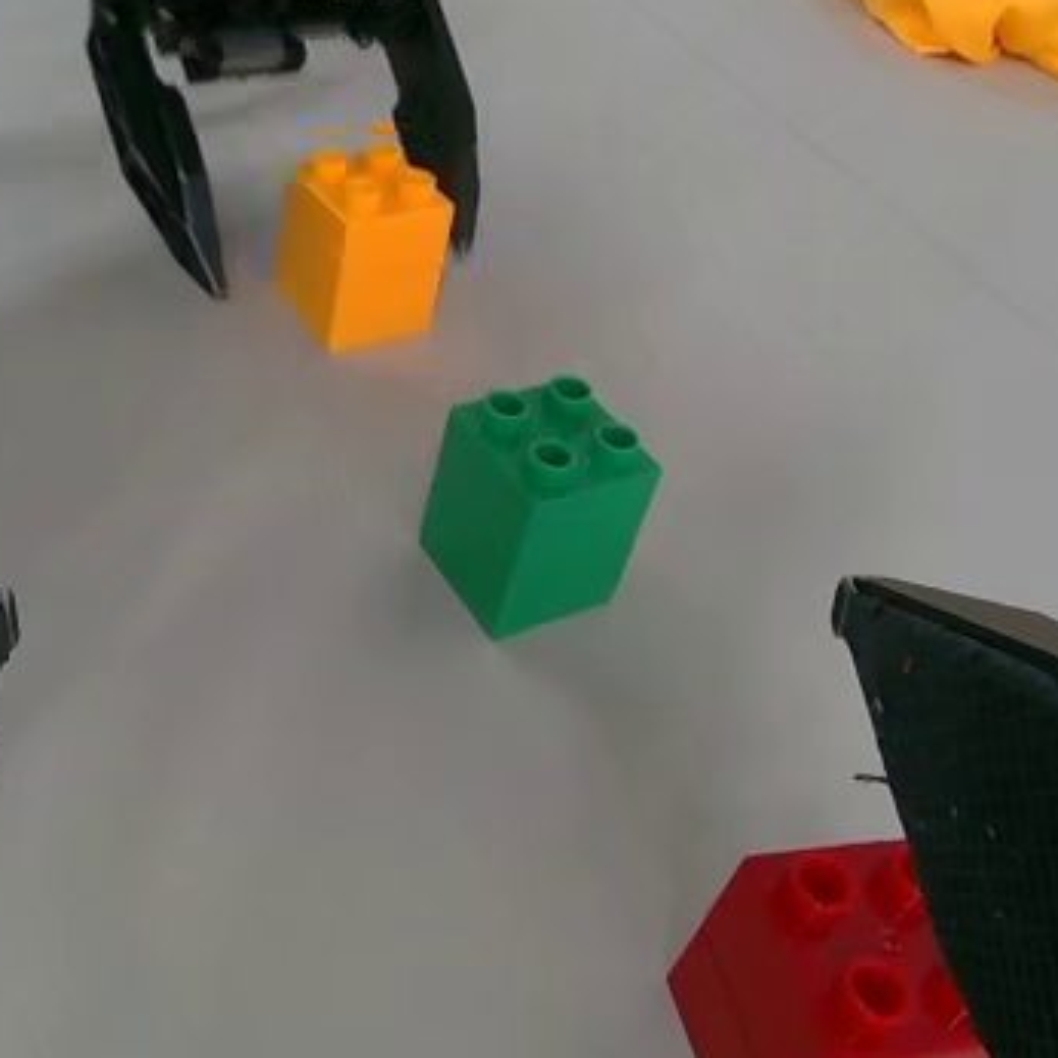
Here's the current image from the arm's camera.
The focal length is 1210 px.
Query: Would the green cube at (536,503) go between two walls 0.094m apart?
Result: yes
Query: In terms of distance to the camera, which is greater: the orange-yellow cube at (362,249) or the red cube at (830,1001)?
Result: the orange-yellow cube
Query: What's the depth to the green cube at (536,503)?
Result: roughly 0.23m
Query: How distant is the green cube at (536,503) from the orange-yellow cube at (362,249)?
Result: roughly 0.10m
